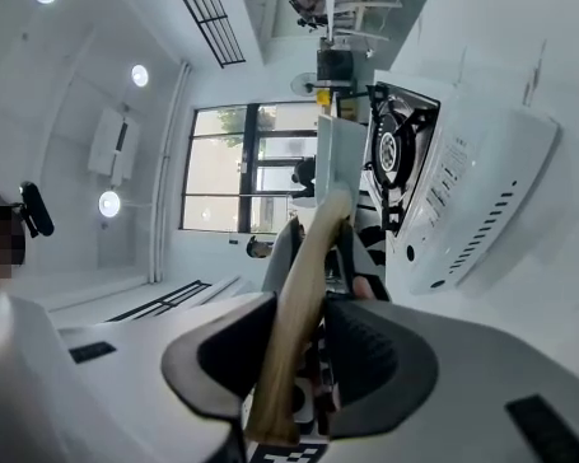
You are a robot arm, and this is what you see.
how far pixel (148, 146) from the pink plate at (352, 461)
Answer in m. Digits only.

not in the image

